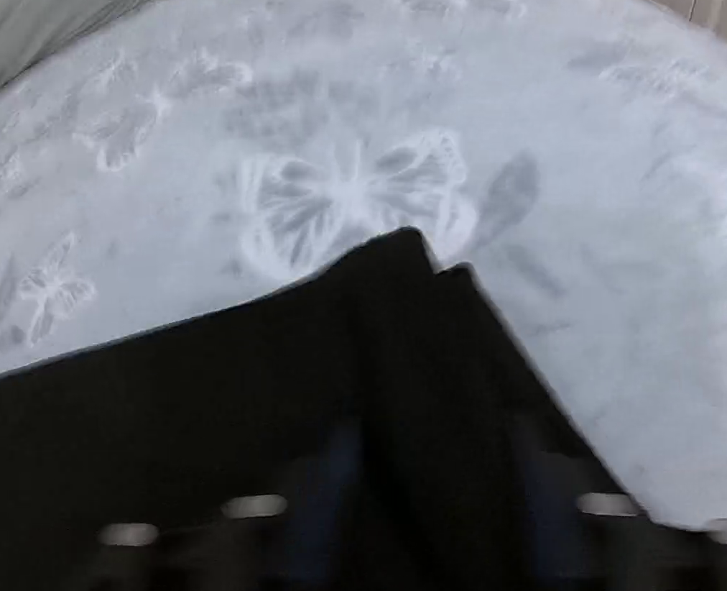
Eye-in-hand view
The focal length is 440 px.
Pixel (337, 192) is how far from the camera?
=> The depth is 0.210 meters.
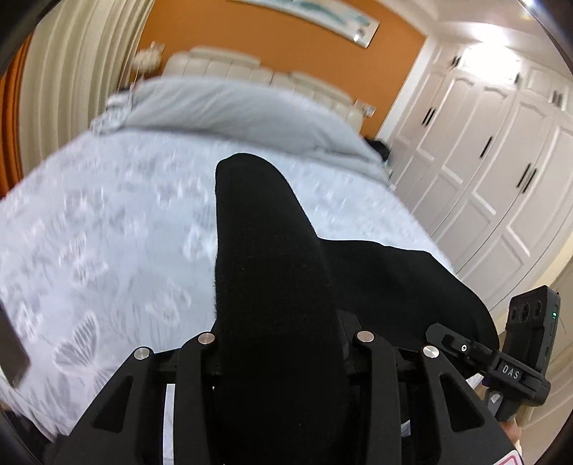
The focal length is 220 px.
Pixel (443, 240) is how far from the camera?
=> The depth is 1.493 meters.
